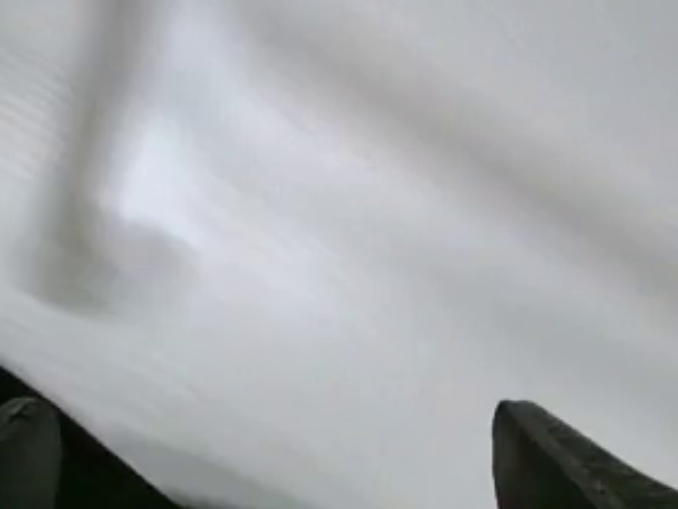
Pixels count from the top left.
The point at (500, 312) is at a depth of 0.364 meters.
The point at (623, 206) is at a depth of 0.396 meters.
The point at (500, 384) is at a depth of 0.366 meters.
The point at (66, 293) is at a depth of 0.277 meters.
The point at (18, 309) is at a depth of 0.270 meters.
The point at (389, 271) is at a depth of 0.337 meters.
